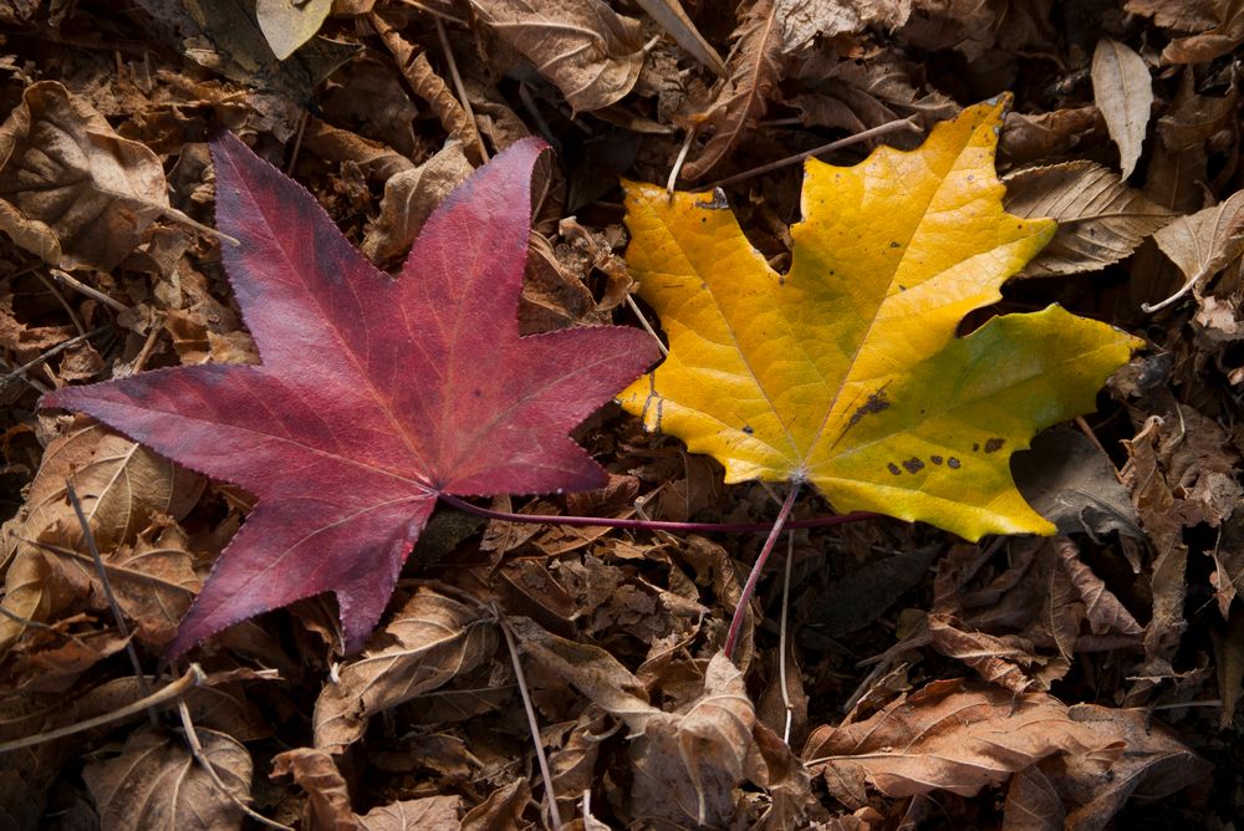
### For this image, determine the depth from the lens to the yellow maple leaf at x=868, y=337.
The yellow maple leaf at x=868, y=337 sits about 251 mm away.

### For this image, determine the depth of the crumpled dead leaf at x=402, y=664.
The crumpled dead leaf at x=402, y=664 sits about 246 mm away.

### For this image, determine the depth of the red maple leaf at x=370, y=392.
The red maple leaf at x=370, y=392 sits about 239 mm away.

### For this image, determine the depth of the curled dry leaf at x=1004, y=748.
The curled dry leaf at x=1004, y=748 sits about 252 mm away.

